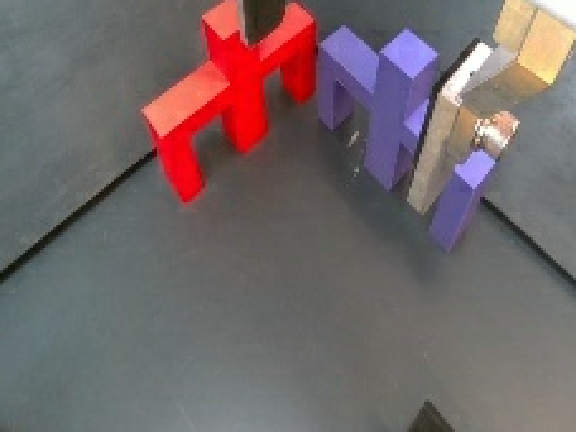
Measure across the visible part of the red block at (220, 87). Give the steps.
Physical size ~ 15.7 cm
Endpoints: (154, 145), (305, 14)
Apparent size = sqrt((305 - 154)**2 + (145 - 14)**2) = 200 px
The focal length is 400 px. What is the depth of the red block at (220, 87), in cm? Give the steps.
Depth = focal length * physical size / apparent size = 400 * 15.7 / 200 = 31.4 cm
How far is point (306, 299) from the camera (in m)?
0.308
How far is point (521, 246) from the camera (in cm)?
33.0
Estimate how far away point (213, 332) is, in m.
0.296
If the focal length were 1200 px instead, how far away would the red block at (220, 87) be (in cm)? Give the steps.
Depth = focal length * physical size / apparent size = 1200 * 15.7 / 200 = 94.2 cm
